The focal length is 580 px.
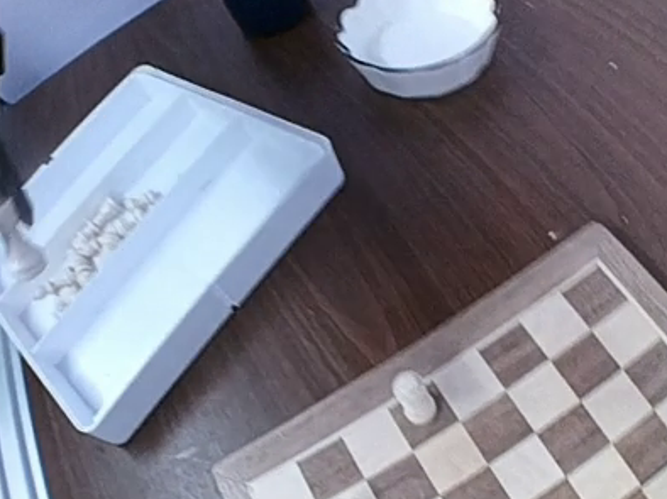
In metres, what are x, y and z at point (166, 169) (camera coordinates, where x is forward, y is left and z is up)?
(0.507, 0.151, 0.074)

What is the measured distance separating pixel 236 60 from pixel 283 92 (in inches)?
3.55

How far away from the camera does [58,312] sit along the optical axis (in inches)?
17.36

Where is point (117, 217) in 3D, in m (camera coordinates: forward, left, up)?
(0.487, 0.192, 0.030)

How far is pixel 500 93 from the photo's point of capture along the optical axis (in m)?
0.45

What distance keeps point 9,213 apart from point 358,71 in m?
0.37

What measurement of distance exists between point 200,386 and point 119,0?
60.6 centimetres

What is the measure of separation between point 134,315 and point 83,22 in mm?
519

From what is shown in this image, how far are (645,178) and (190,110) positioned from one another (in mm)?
399

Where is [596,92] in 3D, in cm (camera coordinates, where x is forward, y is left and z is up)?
(42.0, -21.3, 12.7)

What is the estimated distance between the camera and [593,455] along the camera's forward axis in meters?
0.27

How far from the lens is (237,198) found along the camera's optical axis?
0.46 metres

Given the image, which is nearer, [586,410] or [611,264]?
[586,410]

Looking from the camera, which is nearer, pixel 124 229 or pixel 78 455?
pixel 78 455

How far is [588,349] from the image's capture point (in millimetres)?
300

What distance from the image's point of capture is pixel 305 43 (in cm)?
55.2

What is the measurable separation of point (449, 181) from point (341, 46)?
0.493 feet

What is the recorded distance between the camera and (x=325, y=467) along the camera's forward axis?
30.9cm

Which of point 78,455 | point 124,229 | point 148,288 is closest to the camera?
point 78,455

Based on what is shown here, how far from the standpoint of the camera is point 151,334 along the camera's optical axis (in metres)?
0.42

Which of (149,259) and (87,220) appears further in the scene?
(87,220)

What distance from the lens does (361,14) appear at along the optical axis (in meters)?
0.50

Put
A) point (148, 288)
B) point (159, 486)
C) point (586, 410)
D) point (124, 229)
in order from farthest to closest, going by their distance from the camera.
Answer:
point (124, 229) → point (148, 288) → point (159, 486) → point (586, 410)
